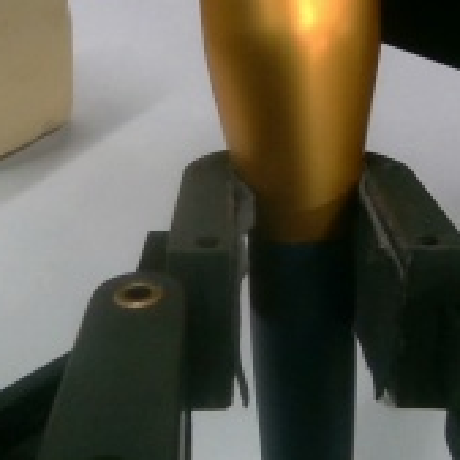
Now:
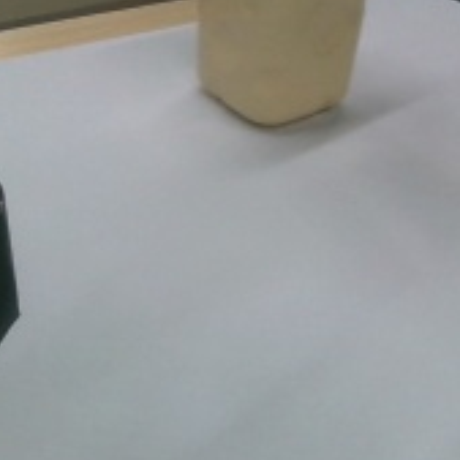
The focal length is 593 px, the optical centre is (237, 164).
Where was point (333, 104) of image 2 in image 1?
[60, 124]
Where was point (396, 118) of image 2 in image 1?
[131, 130]
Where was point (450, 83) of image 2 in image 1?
[192, 78]
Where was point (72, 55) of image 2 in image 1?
out of view
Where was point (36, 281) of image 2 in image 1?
out of view
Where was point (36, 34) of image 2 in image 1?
out of view
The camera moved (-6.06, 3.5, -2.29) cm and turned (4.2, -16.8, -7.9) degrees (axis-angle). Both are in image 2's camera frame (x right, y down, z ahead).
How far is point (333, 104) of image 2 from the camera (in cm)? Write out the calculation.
In image 1: (60, 124)
Lens distortion: small
With the camera's turn undone = (60, 124) rotated by (-4.2, 16.8, 7.9) degrees = (243, 157)
Shift in x = 243 - 333 = -90 px
Pixels from centre = 243 - 237 = 6 px
Depth = (focal length * move right - pixels from centre * move ahead) / shift = (593 * (-6.06) - 6 * (-2.29)) / (-90) = (-3593.58 - (-13.74)) / (-90) = -3579.84 / (-90) = 39.8 cm
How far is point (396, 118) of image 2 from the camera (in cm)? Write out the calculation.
In image 1: (131, 130)
Lens distortion: small
With the camera's turn undone = (131, 130) rotated by (-4.2, 16.8, 7.9) degrees = (308, 172)
Shift in x = 308 - 396 = -88 px
Pixels from centre = 308 - 237 = 71 px
Depth = (focal length * move right - pixels from centre * move ahead) / shift = (593 * (-6.06) - 71 * (-2.29)) / (-88) = (-3593.58 - (-162.59)) / (-88) = -3430.99 / (-88) = 39.0 cm
